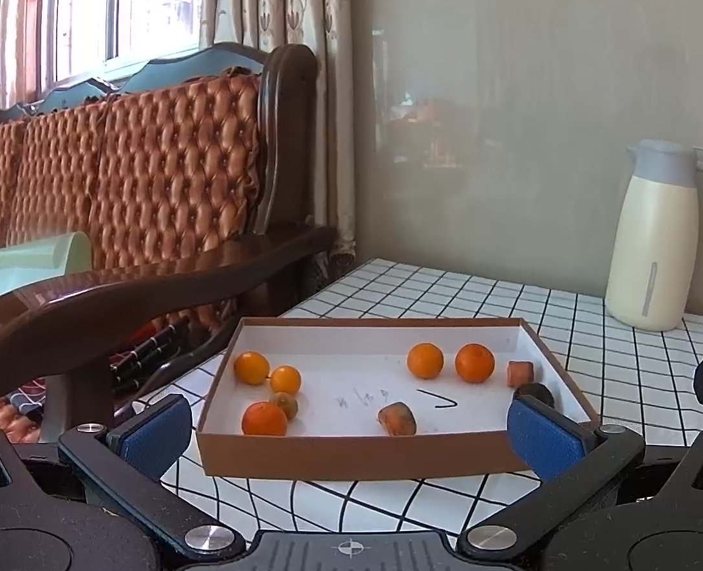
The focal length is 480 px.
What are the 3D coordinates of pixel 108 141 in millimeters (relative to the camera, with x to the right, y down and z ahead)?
(-564, -334, 982)

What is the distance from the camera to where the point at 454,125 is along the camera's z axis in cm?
81.0

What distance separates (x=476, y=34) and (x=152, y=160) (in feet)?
2.19

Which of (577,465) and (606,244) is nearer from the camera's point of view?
(577,465)

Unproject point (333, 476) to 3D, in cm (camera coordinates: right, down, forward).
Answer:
(-1.5, 15.4, 36.7)

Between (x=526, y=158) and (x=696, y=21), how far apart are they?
407mm

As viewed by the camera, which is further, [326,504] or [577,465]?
[326,504]

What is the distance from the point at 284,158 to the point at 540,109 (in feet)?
1.47

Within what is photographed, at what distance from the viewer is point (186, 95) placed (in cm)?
85.2

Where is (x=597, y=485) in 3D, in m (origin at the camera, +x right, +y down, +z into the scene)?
(0.043, 0.035, 0.071)

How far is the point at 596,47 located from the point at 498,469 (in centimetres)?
67.4

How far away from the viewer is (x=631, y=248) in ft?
2.00

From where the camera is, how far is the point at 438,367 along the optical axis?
0.51m

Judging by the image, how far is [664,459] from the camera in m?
0.08

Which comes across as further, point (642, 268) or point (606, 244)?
point (606, 244)

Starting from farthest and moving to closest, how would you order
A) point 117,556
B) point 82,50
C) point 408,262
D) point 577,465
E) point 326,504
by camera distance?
point 82,50, point 408,262, point 326,504, point 577,465, point 117,556

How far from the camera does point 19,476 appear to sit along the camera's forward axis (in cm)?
6.5

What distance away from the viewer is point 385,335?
551 millimetres

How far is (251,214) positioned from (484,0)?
1.833 feet

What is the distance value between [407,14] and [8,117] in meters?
1.45

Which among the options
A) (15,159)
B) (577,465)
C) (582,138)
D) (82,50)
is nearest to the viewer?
(577,465)

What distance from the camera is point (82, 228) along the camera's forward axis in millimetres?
1011

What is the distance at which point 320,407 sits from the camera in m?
0.46
